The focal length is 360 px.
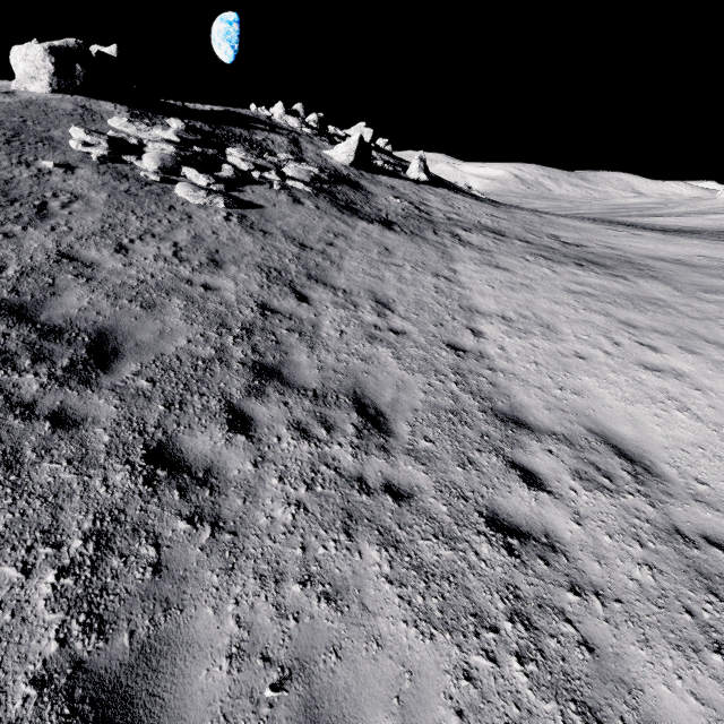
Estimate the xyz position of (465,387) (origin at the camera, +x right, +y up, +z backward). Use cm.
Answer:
(191, -47, -668)

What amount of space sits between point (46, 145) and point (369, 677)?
17.0 m

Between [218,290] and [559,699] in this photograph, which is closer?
[559,699]

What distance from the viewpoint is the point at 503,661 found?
3.26 meters

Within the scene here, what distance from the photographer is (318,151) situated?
24375mm

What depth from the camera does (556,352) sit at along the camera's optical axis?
805cm

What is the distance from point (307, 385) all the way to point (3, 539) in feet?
12.4

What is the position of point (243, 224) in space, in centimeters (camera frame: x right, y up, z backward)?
(-367, 427, -1125)

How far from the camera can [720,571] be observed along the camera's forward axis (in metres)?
4.26

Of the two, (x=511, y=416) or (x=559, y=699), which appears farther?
(x=511, y=416)

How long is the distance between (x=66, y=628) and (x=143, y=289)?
594cm

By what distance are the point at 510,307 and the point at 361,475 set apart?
23.6ft

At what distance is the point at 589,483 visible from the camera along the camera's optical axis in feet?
16.9

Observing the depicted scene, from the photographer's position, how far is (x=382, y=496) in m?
4.47

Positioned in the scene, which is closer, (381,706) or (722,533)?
(381,706)

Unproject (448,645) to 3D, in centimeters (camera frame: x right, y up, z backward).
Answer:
(79, -257, -329)

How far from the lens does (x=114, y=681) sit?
2703 mm

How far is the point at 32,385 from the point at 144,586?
10.6 ft

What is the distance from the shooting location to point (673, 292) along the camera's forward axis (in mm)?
11758

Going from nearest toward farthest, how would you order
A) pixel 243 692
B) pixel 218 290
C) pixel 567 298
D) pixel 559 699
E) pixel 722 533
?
pixel 243 692, pixel 559 699, pixel 722 533, pixel 218 290, pixel 567 298

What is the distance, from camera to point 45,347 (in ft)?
17.3

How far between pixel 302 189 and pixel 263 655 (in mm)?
16790

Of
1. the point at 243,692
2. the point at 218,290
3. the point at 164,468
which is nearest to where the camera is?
the point at 243,692
